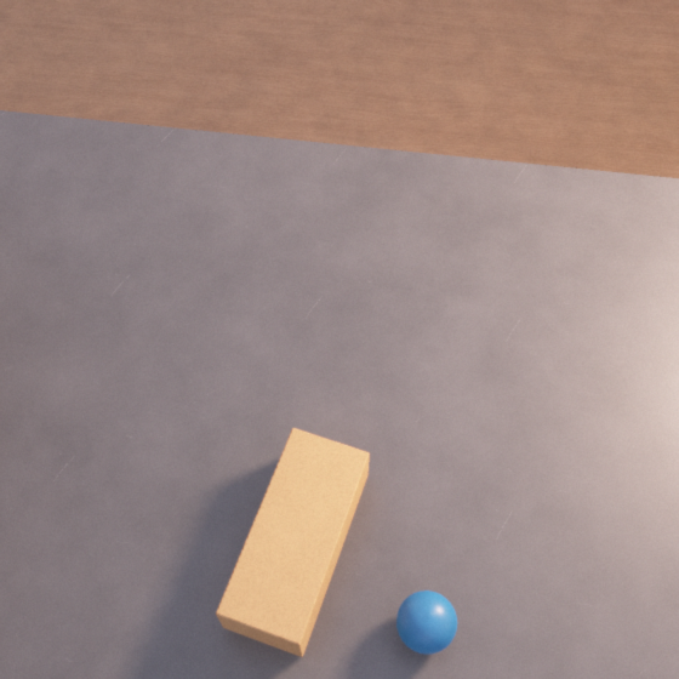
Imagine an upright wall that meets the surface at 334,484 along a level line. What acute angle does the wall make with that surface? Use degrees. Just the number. 90
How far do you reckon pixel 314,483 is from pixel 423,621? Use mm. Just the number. 115
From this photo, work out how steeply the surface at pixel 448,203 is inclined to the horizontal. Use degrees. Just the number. 0
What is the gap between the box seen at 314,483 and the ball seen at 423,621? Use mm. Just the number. 51
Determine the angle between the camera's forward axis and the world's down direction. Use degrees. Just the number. 29
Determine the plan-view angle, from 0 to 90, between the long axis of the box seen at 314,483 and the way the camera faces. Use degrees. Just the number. 20
